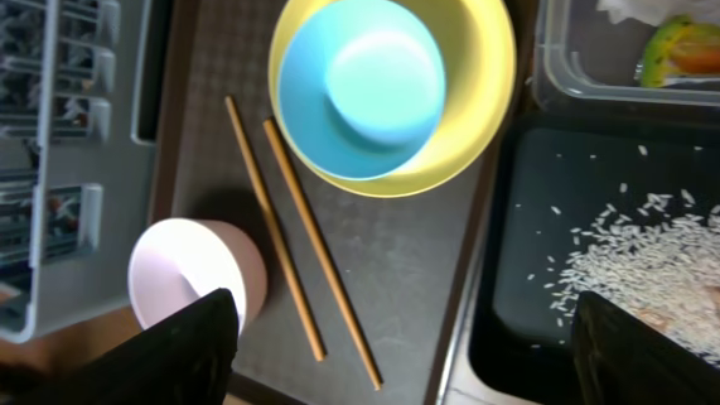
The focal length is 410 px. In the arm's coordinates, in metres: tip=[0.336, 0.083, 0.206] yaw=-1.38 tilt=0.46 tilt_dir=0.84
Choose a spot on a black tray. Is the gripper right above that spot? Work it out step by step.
Black tray: pixel (573, 182)
Spot straight below the gripper: (483, 209)
Offset right in the image: about 0.059 m
Offset up in the image: about 0.020 m
Image right, in the arm's axes = (cos(yaw), sin(yaw)) = (cos(-1.38), sin(-1.38)) = (0.190, -0.982)
Image up, in the arm's axes = (-sin(yaw), cos(yaw)) = (0.982, 0.190)
Move = offset right * image right + offset up * image up = 0.059 * (0.190, -0.982) + 0.020 * (0.982, 0.190) = (0.031, -0.054) m
Goal = tip + move = (0.336, 0.083) + (0.031, -0.054) = (0.367, 0.029) m
Length of the move = sqrt(0.031^2 + (-0.054)^2) = 0.062 m
Lined up (within 0.02 m)? 0.062 >= 0.02, so no
